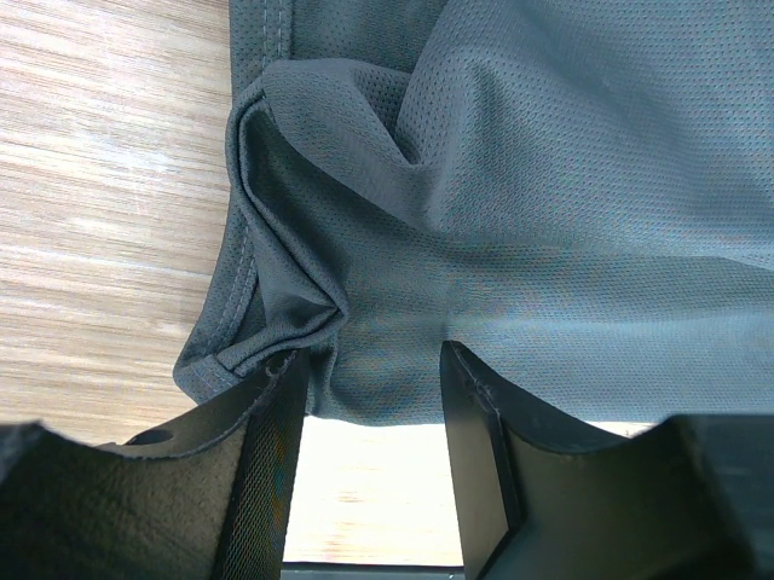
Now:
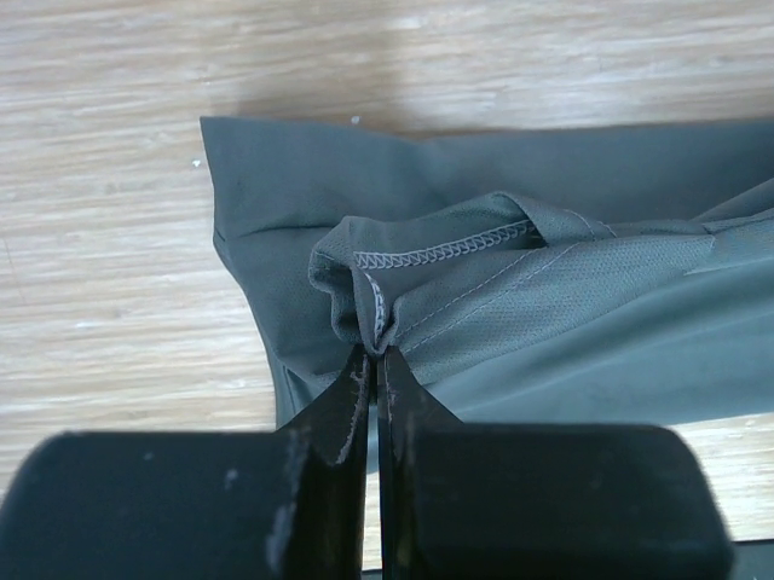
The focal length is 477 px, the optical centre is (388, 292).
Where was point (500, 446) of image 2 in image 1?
on the gripper
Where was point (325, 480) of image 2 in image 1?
on the gripper
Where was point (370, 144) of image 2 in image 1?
out of view
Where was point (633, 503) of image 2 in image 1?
on the gripper
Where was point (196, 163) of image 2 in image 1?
out of view
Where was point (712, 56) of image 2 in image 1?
out of view
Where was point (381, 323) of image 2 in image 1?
moved
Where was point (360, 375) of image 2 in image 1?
on the gripper
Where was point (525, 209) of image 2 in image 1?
out of view
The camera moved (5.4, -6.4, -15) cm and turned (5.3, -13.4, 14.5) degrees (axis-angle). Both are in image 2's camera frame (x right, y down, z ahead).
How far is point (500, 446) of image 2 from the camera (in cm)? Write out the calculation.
In image 1: it moves with the camera, so can't triangulate
Depth ≈ 3.3 cm
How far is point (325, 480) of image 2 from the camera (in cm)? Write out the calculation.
In image 1: it moves with the camera, so can't triangulate
Depth ≈ 4.4 cm
